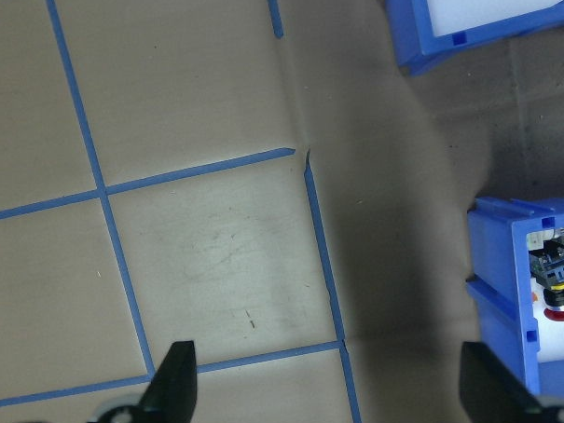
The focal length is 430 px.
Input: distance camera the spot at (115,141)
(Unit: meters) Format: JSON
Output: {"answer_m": 0.497}
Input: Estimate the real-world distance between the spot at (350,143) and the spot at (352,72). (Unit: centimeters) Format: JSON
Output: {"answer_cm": 7.6}
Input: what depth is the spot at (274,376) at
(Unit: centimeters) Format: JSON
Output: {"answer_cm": 52.6}
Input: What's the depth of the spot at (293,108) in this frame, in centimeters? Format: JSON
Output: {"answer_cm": 47.9}
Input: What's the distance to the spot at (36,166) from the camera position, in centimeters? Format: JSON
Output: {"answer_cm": 50.8}
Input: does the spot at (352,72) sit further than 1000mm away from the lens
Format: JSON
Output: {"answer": false}
